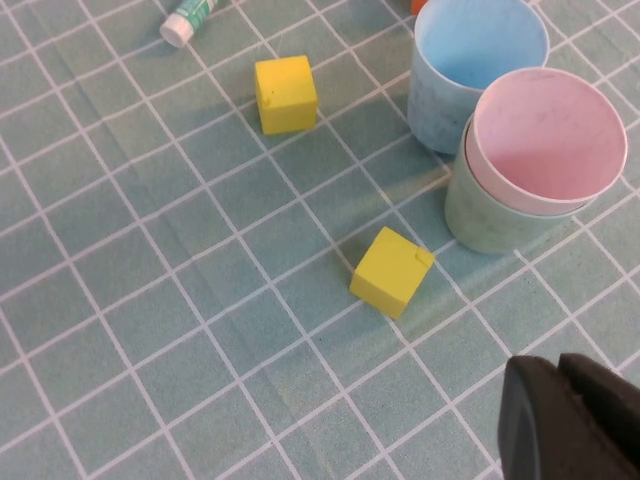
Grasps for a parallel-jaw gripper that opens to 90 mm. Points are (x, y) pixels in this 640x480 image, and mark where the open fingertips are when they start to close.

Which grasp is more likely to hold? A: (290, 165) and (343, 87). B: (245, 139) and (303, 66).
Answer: B

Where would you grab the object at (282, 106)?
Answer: [[244, 113], [327, 101]]

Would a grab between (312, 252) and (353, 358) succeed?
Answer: No

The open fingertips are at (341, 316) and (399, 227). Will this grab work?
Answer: No

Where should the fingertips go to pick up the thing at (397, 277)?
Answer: [[347, 255], [428, 305]]

